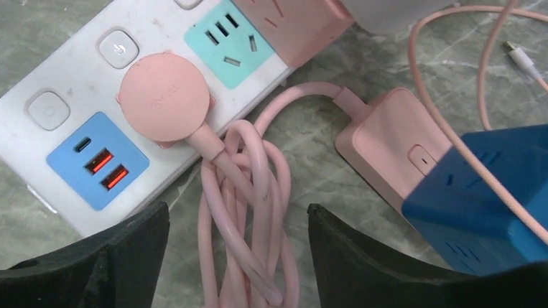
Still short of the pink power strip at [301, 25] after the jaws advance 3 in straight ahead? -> no
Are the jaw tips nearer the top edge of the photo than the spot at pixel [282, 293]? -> Yes.
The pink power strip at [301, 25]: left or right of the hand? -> I'd say right.
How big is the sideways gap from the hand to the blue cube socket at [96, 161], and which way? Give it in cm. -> I'd say 6.4 cm to the left.
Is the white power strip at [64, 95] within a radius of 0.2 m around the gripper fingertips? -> yes
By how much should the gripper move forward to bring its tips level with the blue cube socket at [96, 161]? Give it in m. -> 0.013 m along the approach axis.
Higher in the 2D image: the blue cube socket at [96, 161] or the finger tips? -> The blue cube socket at [96, 161] is higher in the 2D image.
